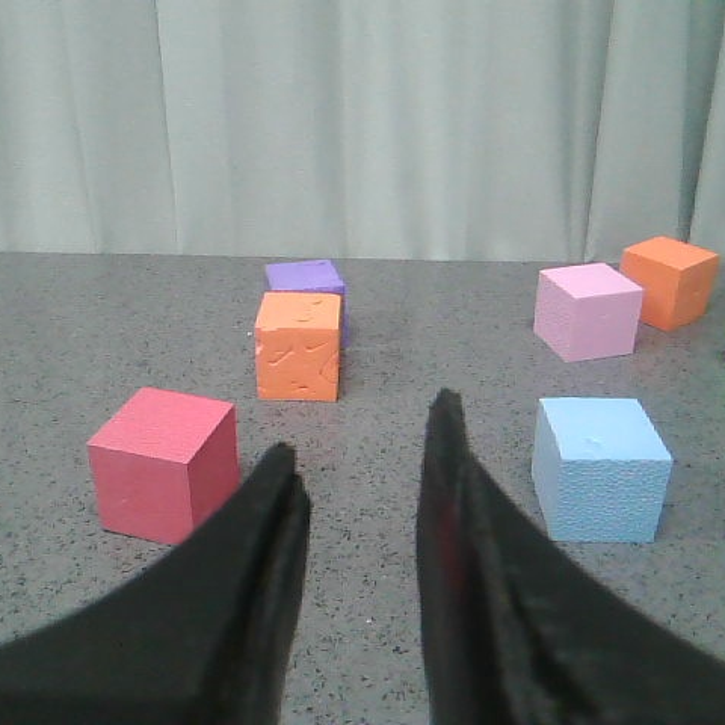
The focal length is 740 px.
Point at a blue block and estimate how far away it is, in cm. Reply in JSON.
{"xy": [603, 461], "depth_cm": 40.2}
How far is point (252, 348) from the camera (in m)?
0.63
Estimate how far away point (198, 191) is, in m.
0.78
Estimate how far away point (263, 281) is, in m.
0.76
